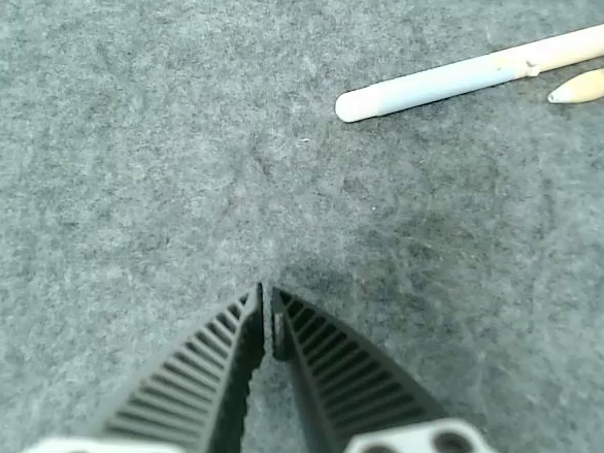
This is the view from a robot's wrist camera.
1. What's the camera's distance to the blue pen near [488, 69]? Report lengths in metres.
0.184 m from the camera.
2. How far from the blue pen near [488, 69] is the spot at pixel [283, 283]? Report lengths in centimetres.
Straight line: 11.6 cm.
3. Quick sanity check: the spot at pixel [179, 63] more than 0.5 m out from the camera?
No.
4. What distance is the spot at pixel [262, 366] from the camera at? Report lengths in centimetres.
15.2 cm or so.
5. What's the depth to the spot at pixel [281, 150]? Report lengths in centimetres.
Approximately 17.8 cm.
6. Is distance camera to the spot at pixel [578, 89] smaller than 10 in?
Yes.
